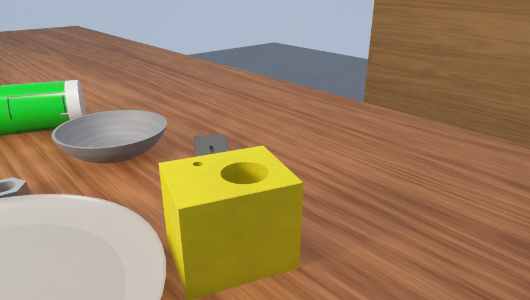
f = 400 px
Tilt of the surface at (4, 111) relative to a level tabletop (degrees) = 76
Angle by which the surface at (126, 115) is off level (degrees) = 65
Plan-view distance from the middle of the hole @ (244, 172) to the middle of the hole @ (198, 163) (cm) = 3.5
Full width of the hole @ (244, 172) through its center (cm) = 3.2
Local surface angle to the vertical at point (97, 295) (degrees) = 90
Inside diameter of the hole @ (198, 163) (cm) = 0.7
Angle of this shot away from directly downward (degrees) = 66
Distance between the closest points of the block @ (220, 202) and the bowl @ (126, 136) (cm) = 13.3
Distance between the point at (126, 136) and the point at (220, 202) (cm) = 29.5
